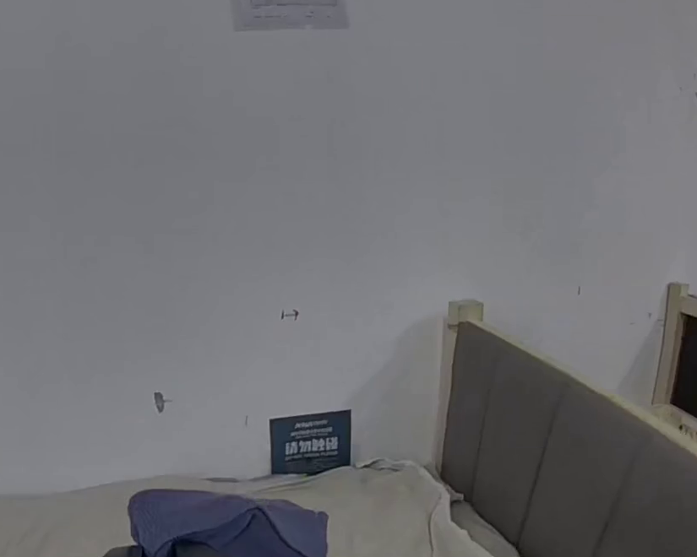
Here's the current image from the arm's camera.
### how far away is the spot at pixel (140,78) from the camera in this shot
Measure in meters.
0.778

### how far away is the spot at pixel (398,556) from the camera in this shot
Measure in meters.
0.670

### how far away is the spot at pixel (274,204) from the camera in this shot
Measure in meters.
0.888

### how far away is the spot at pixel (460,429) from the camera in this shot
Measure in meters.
0.886

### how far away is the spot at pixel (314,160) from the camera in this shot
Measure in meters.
0.903

